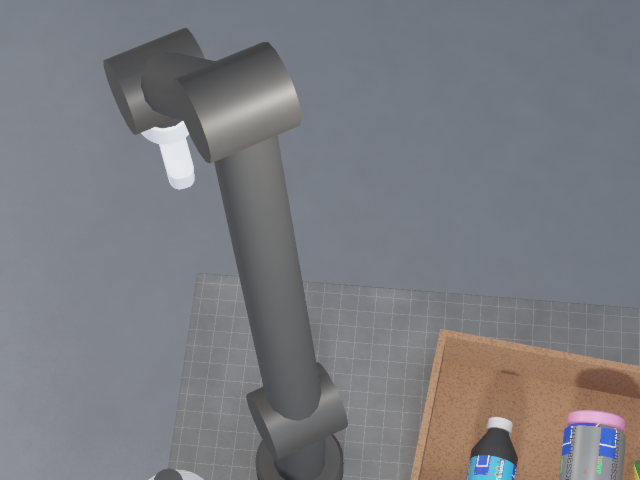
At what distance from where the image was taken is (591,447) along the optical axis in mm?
1856

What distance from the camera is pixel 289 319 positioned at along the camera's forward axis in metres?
1.606

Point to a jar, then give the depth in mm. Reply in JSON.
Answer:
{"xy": [593, 446], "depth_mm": 1856}

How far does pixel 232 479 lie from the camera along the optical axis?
193.7 cm

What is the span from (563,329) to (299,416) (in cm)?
44.8

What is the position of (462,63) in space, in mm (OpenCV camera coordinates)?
(265, -328, 2985)

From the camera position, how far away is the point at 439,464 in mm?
1941

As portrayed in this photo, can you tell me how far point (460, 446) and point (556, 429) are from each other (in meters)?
0.120

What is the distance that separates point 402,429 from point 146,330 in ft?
2.809

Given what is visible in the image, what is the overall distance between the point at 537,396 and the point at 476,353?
0.313ft

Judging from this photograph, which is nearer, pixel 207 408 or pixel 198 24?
pixel 207 408

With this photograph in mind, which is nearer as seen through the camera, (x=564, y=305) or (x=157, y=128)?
(x=157, y=128)

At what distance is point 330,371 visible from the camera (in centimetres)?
200.6

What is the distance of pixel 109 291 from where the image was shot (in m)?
2.760

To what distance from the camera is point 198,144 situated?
4.626 ft

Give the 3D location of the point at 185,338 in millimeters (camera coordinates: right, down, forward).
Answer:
(-227, 166, 2715)

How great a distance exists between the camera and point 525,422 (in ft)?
6.453

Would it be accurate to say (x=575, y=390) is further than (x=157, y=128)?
Yes
